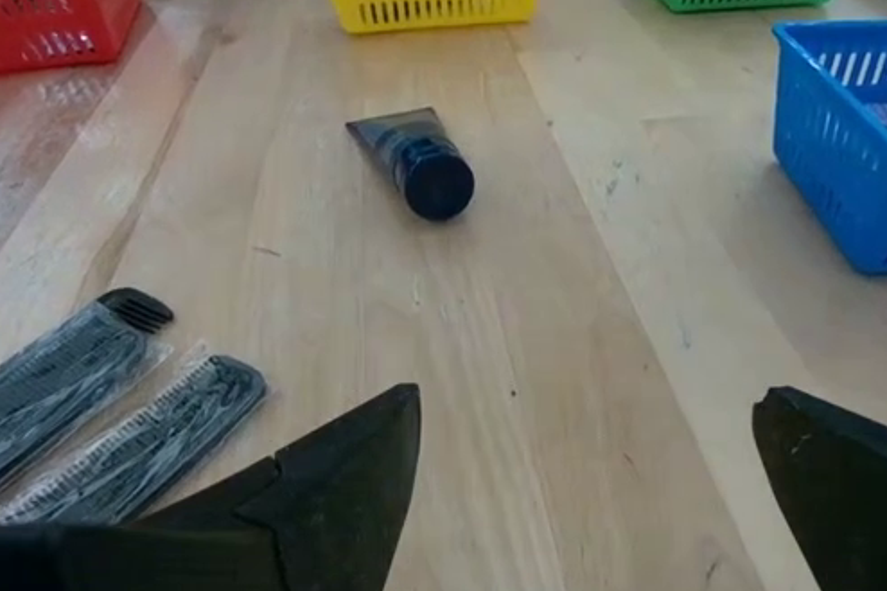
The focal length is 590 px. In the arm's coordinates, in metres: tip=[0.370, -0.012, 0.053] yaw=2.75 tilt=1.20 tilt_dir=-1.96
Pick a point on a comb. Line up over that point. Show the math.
Comb: at (114, 476)
Going straight down, the gripper lands at: (571, 554)
Error right in the image ~ -0.123 m
Error up in the image ~ 0.018 m
Image right, in the arm's axes = (cos(yaw), sin(yaw)) = (cos(2.75), sin(2.75)) = (-0.924, 0.382)
Image up, in the arm's axes = (-sin(yaw), cos(yaw)) = (-0.382, -0.924)
Move = error right * image right + error up * image up = -0.123 * (-0.924, 0.382) + 0.018 * (-0.382, -0.924) = (0.107, -0.064) m
New position = tip + move = (0.370, -0.012) + (0.107, -0.064) = (0.477, -0.076) m
Length of the move = sqrt(0.107**2 + (-0.064)**2) = 0.125 m
Lined up already (within 0.02 m)? 0.125 >= 0.02, so no
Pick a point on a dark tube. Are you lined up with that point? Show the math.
Dark tube: at (404, 139)
Going straight down, the gripper lands at: (571, 554)
Error right in the image ~ -0.063 m
Error up in the image ~ 0.165 m
Image right, in the arm's axes = (cos(yaw), sin(yaw)) = (cos(2.75), sin(2.75)) = (-0.924, 0.382)
Image up, in the arm's axes = (-sin(yaw), cos(yaw)) = (-0.382, -0.924)
Move = error right * image right + error up * image up = -0.063 * (-0.924, 0.382) + 0.165 * (-0.382, -0.924) = (-0.005, -0.177) m
New position = tip + move = (0.370, -0.012) + (-0.005, -0.177) = (0.365, -0.189) m
Length of the move = sqrt((-0.005)**2 + (-0.177)**2) = 0.177 m
Lined up (within 0.02 m)? 0.177 >= 0.02, so no
